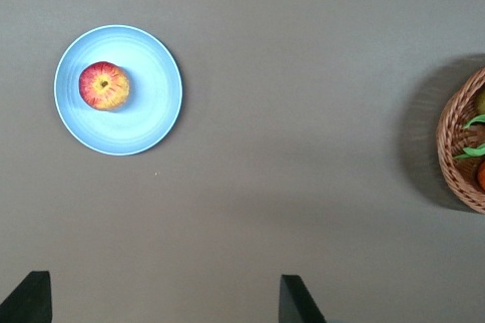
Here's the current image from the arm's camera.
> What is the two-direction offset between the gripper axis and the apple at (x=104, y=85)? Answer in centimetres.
left 11.5; up 12.1
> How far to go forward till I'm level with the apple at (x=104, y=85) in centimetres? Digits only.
41.2
